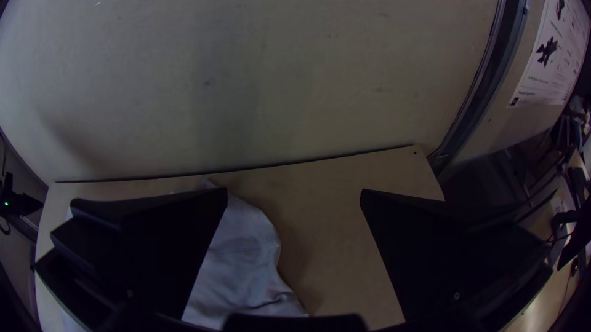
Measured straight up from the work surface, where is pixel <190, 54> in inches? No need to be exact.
Its height is 9 inches.
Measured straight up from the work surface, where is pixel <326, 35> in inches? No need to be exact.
Its height is 9 inches.
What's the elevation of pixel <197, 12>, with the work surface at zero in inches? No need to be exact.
Its height is 11 inches.
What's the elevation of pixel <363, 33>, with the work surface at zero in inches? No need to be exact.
Its height is 9 inches.
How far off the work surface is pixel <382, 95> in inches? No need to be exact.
Its height is 5 inches.
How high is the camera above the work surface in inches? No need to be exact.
The camera is at 13 inches.
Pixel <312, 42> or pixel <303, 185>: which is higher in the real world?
It's pixel <312, 42>.
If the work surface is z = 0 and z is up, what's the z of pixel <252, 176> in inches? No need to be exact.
Its height is 0 inches.
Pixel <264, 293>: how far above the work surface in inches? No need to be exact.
It's 1 inch up.
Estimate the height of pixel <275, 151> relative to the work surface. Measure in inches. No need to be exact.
Its height is 1 inch.
